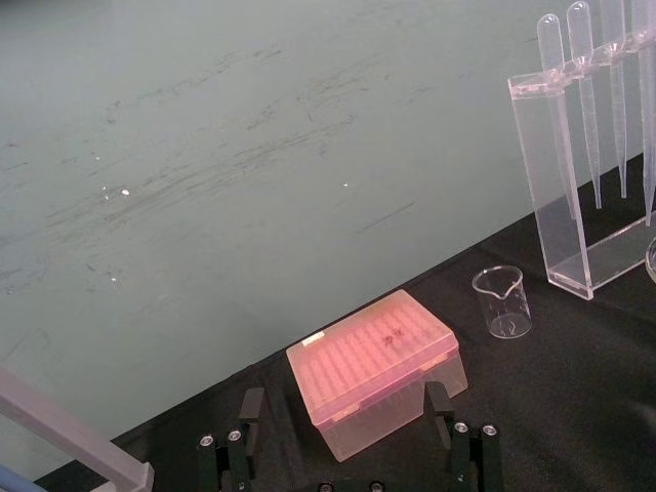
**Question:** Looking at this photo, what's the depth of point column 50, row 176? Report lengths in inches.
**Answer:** 21.5 inches.

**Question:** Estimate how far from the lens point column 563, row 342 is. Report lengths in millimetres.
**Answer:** 310 millimetres.

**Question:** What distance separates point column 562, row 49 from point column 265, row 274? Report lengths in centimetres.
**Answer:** 51.8 centimetres.

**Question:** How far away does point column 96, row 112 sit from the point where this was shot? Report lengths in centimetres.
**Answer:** 54.0 centimetres.

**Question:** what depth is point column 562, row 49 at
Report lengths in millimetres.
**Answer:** 290 millimetres.

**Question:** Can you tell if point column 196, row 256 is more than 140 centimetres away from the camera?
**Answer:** Nope.

